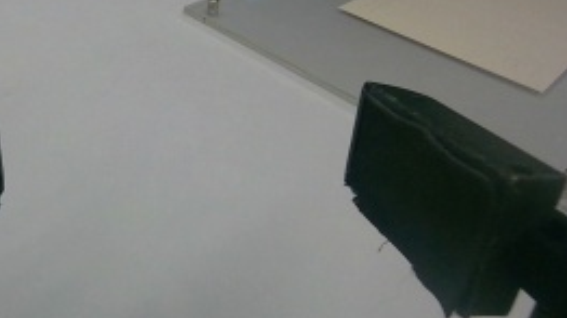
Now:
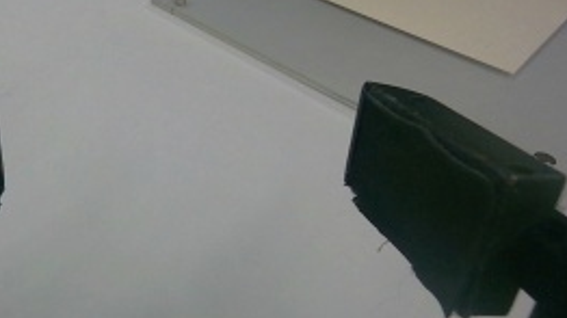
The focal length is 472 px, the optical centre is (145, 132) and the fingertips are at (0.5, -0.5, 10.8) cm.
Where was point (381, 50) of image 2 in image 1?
[409, 65]
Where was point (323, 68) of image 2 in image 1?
[352, 79]
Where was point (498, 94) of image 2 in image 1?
[528, 111]
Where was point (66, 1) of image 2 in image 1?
[99, 7]
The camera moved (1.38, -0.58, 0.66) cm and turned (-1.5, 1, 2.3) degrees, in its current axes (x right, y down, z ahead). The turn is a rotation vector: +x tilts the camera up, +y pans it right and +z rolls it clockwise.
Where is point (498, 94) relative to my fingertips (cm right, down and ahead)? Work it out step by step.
Same point in image 1: (528, 111)
Lens distortion: small
With the camera's turn undone = (528, 111) rotated by (1.5, -1, -2.3) degrees = (514, 84)
Shift in x = 514 - 498 = 16 px
Pixels from centre = 514 - 145 = 369 px
Depth = (focal length * move right - pixels from centre * move ahead) / shift = (472 * 1.38 - 369 * 0.66) / 16 = (651.36 - 243.54) / 16 = 407.82 / 16 = 25.5 cm
Right of the camera ~ 19.4 cm
Down from the camera ~ -2.1 cm
From the fingertips = (right, down, depth) - fingertips = (19.4, -2.1, 25.5) - (0.5, -0.5, 10.8) = (18.9, -1.6, 14.7) cm
Between the fingers? no
